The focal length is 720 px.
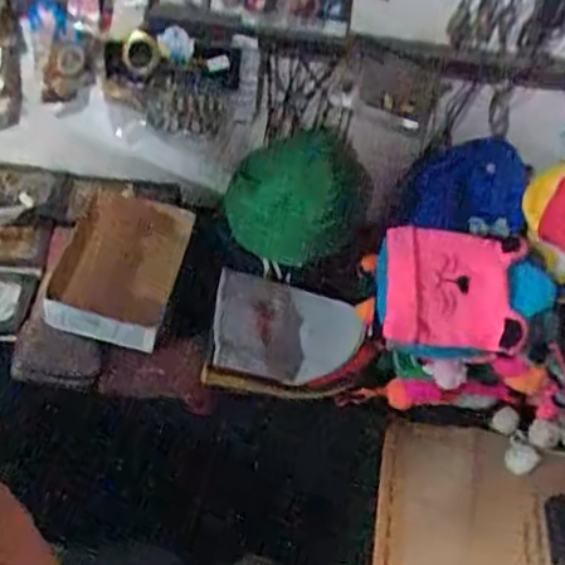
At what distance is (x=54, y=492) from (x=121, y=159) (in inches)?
21.42

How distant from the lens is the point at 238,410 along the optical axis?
3.342ft

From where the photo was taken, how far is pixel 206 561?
3.199ft

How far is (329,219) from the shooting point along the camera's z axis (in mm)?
1185

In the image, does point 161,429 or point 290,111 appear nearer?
point 161,429

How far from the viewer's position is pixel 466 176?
117.1 cm

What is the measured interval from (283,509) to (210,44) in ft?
2.19

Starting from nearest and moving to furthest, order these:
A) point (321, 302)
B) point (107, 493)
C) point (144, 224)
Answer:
point (107, 493), point (321, 302), point (144, 224)

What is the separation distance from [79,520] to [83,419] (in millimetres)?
137

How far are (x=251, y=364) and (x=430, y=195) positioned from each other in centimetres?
43.6

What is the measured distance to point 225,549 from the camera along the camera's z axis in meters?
0.98

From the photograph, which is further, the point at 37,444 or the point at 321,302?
the point at 321,302

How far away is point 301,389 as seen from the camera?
3.379 ft

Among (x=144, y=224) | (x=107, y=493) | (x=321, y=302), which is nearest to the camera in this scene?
(x=107, y=493)

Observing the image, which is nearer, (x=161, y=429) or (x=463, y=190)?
(x=161, y=429)

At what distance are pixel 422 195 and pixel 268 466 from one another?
51.3 centimetres

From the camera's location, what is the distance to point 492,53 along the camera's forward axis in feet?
3.76

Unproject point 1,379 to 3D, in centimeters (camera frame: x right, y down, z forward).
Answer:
(-39.5, 13.7, 102.9)

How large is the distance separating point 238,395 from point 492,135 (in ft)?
1.97

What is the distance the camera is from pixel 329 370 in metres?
1.09

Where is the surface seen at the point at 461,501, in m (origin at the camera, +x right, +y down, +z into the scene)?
(0.247, 0.303, 0.988)

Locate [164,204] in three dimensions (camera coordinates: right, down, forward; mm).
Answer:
(-197, -130, 1219)

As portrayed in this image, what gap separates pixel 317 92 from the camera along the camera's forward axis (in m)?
1.13
